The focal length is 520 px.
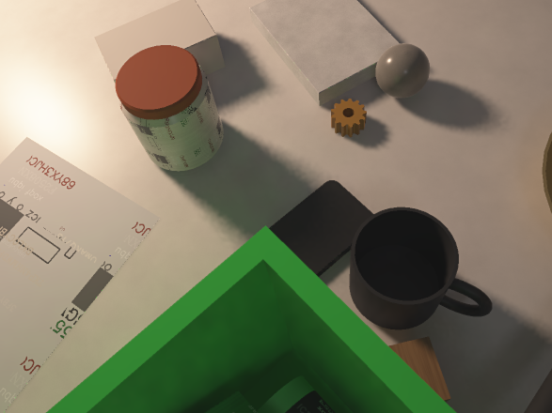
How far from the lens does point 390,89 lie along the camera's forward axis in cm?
55.5

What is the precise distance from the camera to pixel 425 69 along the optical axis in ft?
1.78

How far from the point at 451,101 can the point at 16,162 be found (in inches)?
19.52

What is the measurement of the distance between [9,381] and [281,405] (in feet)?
0.89

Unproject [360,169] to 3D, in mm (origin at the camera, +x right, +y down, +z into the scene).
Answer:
(88, -39, 547)

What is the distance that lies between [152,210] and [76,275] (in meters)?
0.10

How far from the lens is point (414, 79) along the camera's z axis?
0.54 meters

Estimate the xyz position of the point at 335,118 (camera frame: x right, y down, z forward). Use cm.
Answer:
(6.3, -9.4, 55.9)

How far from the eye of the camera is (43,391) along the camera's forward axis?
474 millimetres

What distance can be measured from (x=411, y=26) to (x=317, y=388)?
0.43 m

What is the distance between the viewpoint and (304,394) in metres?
0.40

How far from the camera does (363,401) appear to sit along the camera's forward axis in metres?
0.34

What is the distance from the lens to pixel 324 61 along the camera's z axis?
58.9 centimetres

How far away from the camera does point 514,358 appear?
1.464ft

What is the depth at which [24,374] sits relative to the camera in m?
0.48

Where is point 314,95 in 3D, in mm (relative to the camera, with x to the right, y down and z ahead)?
(43, -124, 585)
